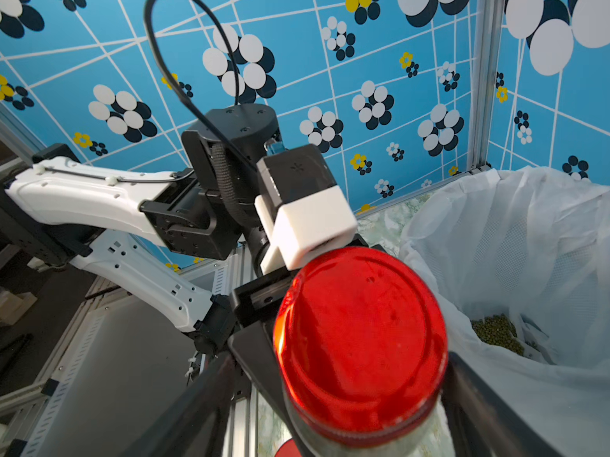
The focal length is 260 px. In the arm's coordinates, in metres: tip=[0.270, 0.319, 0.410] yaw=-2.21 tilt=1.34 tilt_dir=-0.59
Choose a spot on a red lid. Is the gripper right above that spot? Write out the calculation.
Red lid: at (363, 345)
Going straight down, the gripper lands at: (331, 367)
Gap right in the image ≈ 0.013 m
Gap up in the image ≈ -0.003 m
Image right, in the arm's axes = (cos(yaw), sin(yaw)) = (cos(-2.21), sin(-2.21)) = (-0.597, -0.803)
Image up, in the arm's axes = (-sin(yaw), cos(yaw)) = (0.803, -0.597)
Move = gap right * image right + gap up * image up = 0.013 * (-0.597, -0.803) + (-0.003) * (0.803, -0.597) = (-0.010, -0.009) m
Target = tip + move = (0.270, 0.319) + (-0.010, -0.009) = (0.260, 0.310) m
Length of the move = sqrt((-0.010)^2 + (-0.009)^2) = 0.013 m
Lined up (within 0.02 m)? 0.013 < 0.02, so yes
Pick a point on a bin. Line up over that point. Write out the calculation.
Bin: at (547, 253)
Going straight down, the gripper lands at: (331, 367)
Gap right in the image ≈ 0.247 m
Gap up in the image ≈ 0.200 m
Image right, in the arm's axes = (cos(yaw), sin(yaw)) = (cos(-2.21), sin(-2.21)) = (-0.597, -0.803)
Image up, in the arm's axes = (-sin(yaw), cos(yaw)) = (0.803, -0.597)
Move = gap right * image right + gap up * image up = 0.247 * (-0.597, -0.803) + 0.200 * (0.803, -0.597) = (0.013, -0.318) m
Target = tip + move = (0.270, 0.319) + (0.013, -0.318) = (0.283, 0.001) m
Length of the move = sqrt(0.013^2 + (-0.318)^2) = 0.318 m
Lined up before moving (within 0.02 m)? 0.318 >= 0.02, so no
